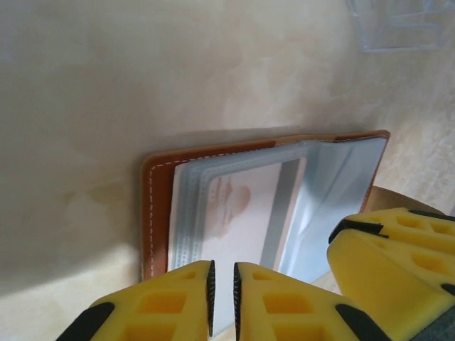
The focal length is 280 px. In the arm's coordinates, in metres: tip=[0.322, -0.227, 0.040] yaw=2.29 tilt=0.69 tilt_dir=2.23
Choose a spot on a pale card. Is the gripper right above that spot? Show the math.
Pale card: pixel (238, 202)
Where the gripper would land: (191, 242)
Offset right in the picture ≈ 0.022 m
Offset up in the picture ≈ 0.009 m
Picture right, in the arm's axes = (cos(yaw), sin(yaw)) = (cos(2.29), sin(2.29)) = (-0.659, 0.752)
Picture up, in the arm's axes = (-sin(yaw), cos(yaw)) = (-0.752, -0.659)
Move = offset right × picture right + offset up × picture up = 0.022 × (-0.659, 0.752) + 0.009 × (-0.752, -0.659) = (-0.021, 0.011) m
New position = tip + move = (0.322, -0.227) + (-0.021, 0.011) = (0.301, -0.216) m
Length of the move = √((-0.021)² + 0.011²) = 0.024 m
Lined up (within 0.02 m)? 0.024 ≥ 0.02, so no
